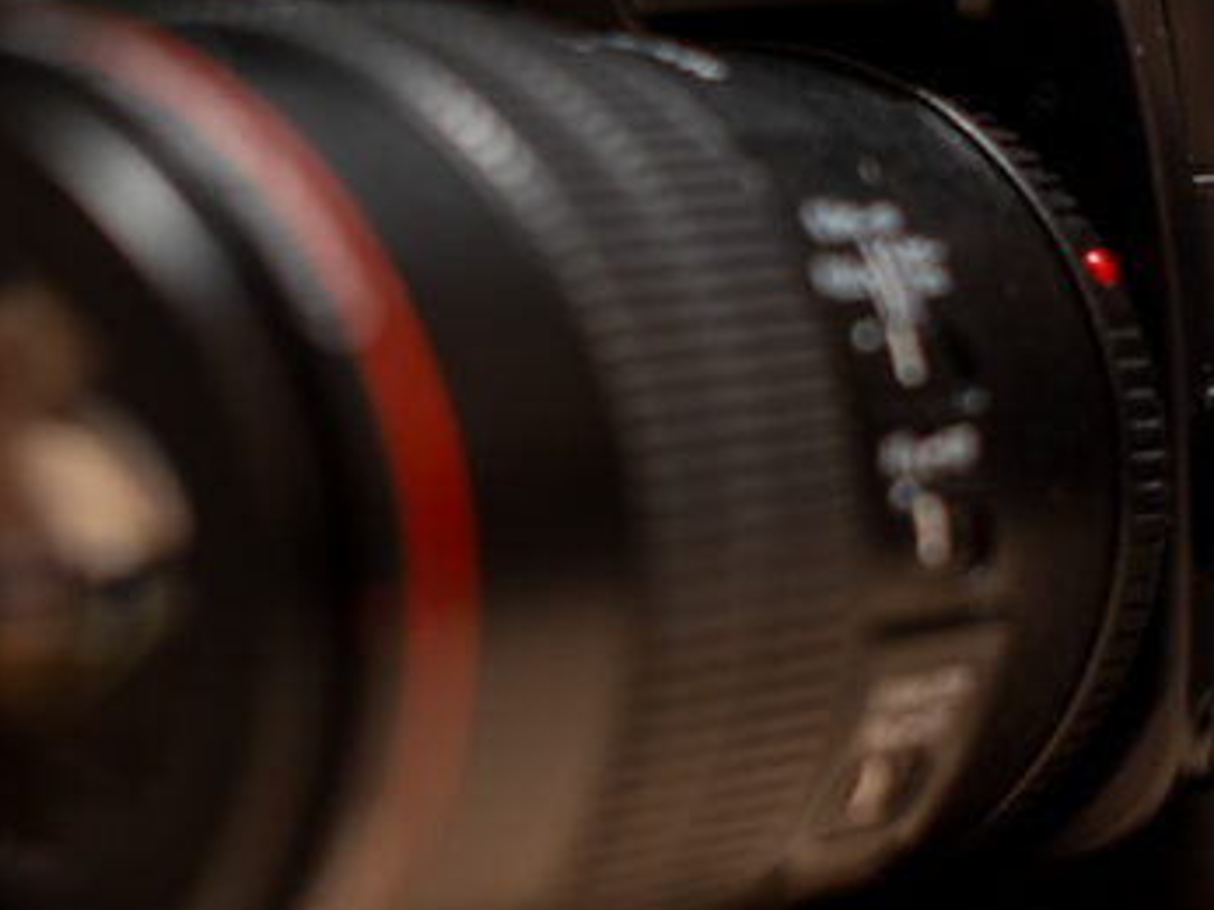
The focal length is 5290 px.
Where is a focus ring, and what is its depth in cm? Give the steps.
Pixel: (676, 446)
Edges: (540, 29), (764, 890)
Size in the image = sqrt((764 - 540)**2 + (890 - 29)**2) = 890 px
Actual size ~ 6.9 cm
Depth = focal length * actual size / size in the image = 5290 * 6.9 / 890 = 41.0 cm
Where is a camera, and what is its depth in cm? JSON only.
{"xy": [652, 432], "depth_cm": 40.0}
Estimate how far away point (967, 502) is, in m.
0.435
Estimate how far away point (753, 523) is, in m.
0.407
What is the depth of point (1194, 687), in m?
0.478
